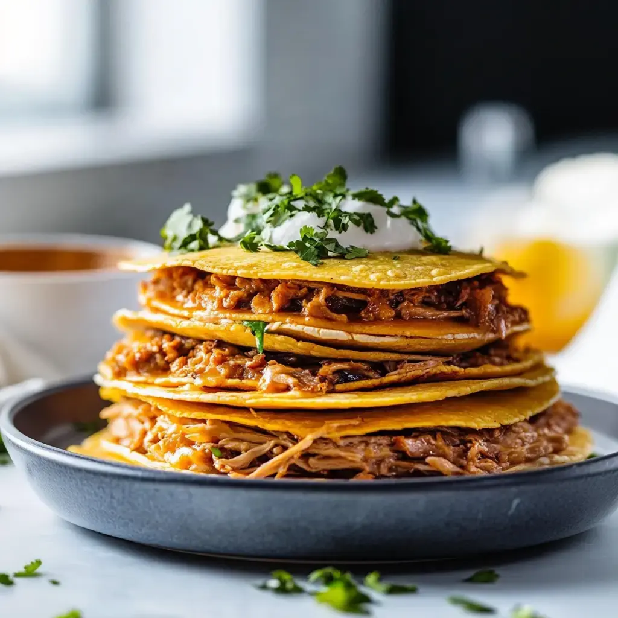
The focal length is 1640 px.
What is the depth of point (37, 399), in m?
0.554
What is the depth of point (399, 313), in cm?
48.9
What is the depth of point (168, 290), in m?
0.520
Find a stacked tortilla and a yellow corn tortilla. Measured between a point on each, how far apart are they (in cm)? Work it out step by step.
Stacked tortilla: pixel (328, 369), depth ≈ 47.4 cm
Yellow corn tortilla: pixel (131, 457), depth ≈ 50.3 cm
Gap in the image plane ≈ 6.6 cm
Depth gap = 50.3 − 47.4 = 2.9 cm
Total distance = √(gap in the image plane² + depth gap²) = √(6.6² + 2.9²) = 7.2 cm
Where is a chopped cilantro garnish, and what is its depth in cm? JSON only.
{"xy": [321, 247], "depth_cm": 48.7}
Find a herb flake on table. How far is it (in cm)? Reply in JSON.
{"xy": [387, 586], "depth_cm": 42.6}
